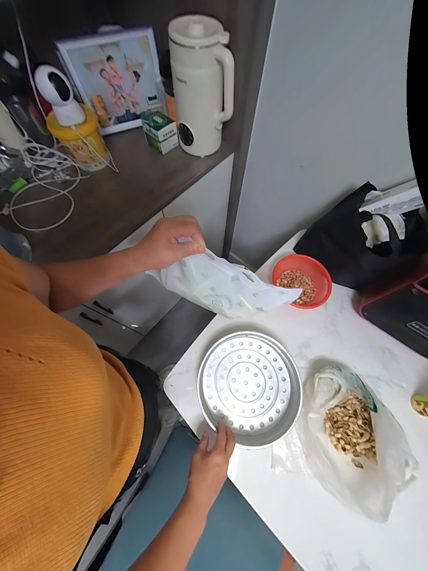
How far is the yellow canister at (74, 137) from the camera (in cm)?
61.7
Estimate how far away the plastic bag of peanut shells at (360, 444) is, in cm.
49.7
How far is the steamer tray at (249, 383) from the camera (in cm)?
53.5
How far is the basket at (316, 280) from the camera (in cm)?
65.6
